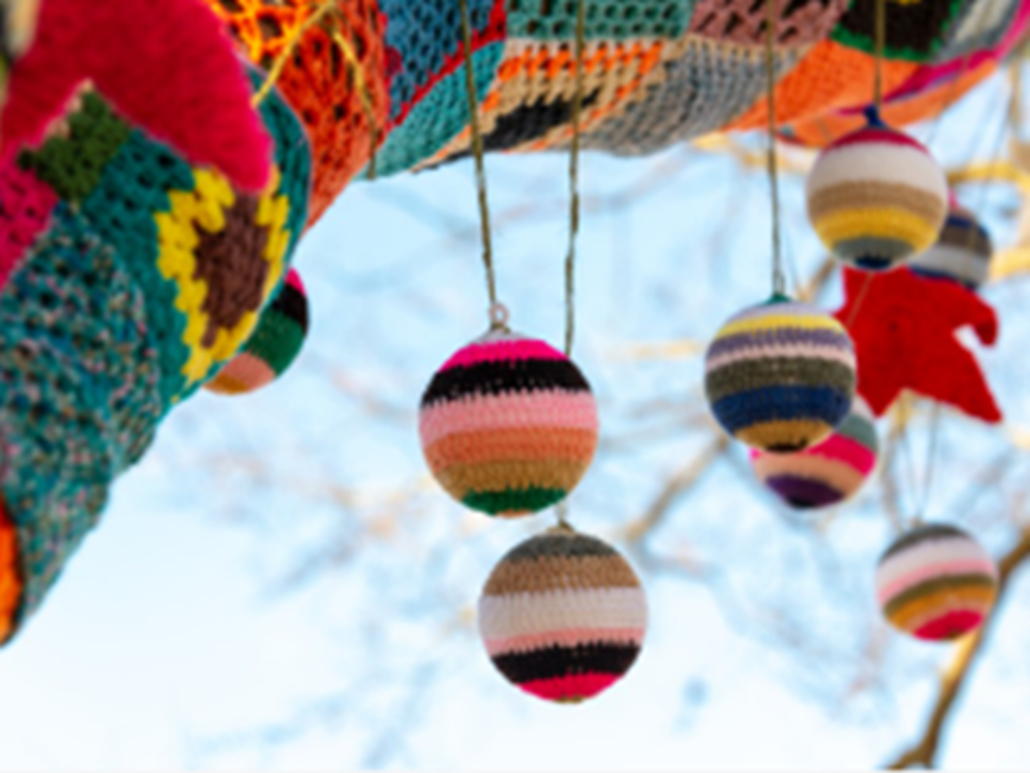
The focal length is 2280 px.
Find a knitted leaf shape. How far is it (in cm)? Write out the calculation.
Location: (917, 340)
Edge pixels: (844, 282), (1001, 413)
Span in pixels = √((1001 − 844)² + (413 − 282)²) = 204 px
Actual span ≈ 12.5 cm
Depth = focal length × actual span ÷ span in pixels = 2280 × 12.5 ÷ 204 = 139.7 cm
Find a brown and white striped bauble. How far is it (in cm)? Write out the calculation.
Location: (563, 617)
Edge pixels: (558, 527), (567, 701)
Span in pixels = √((567 − 558)² + (701 − 527)²) = 174 px
Actual span ≈ 7.6 cm
Depth = focal length × actual span ÷ span in pixels = 2280 × 7.6 ÷ 174 = 99.6 cm
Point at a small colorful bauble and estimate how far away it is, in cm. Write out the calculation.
Location: (509, 424)
Edge pixels: (503, 329), (513, 516)
Span in pixels = √((513 − 503)² + (516 − 329)²) = 187 px
Actual span ≈ 7.5 cm
Depth = focal length × actual span ÷ span in pixels = 2280 × 7.5 ÷ 187 = 91.4 cm
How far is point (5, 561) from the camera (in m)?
0.73
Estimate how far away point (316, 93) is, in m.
0.91
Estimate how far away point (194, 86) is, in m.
0.68
